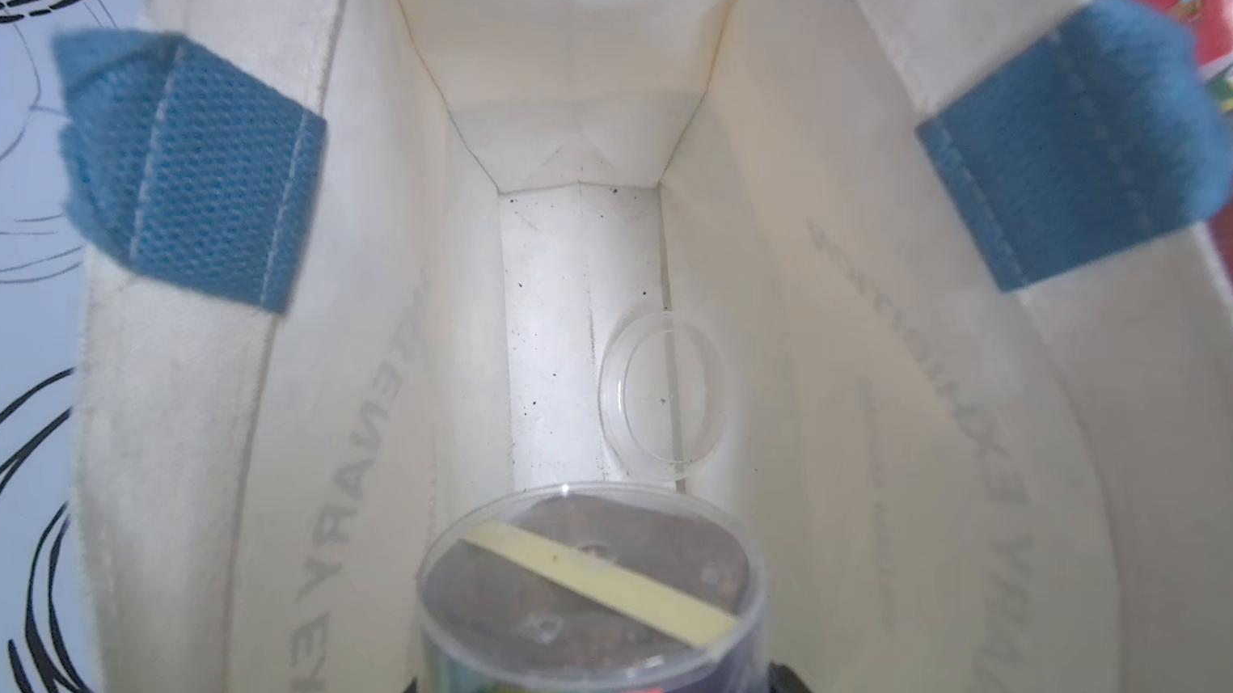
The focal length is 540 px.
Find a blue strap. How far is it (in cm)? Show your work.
Location: (191, 151)
Edges: (142, 273), (205, 49)
Size in pixels = √((205 - 142)² + (273 - 49)²) = 233 px
True size ≈ 3.6 cm
Distance from the camera = focal length · true size / size in pixels = 540 · 3.6 / 233 = 8.3 cm
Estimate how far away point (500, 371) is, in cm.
29.4
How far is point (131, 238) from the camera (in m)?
0.082
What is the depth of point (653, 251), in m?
0.305
